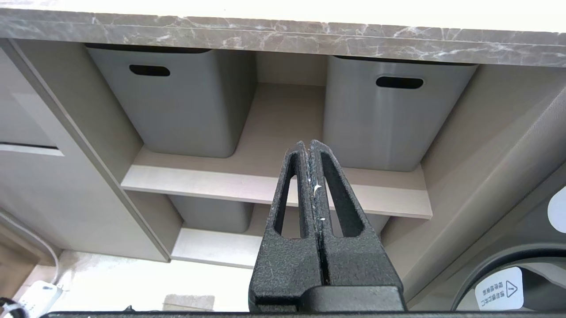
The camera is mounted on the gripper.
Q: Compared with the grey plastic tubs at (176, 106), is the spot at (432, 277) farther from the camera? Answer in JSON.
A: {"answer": true}
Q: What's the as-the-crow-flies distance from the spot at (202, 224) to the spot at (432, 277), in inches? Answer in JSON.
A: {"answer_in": 28.4}
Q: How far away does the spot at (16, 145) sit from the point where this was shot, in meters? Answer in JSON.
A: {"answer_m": 0.608}
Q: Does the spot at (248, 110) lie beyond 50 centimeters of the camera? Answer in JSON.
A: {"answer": true}
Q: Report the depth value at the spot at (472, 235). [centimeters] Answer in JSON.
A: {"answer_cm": 54.1}
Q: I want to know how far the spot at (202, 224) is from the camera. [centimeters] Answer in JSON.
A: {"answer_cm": 99.7}
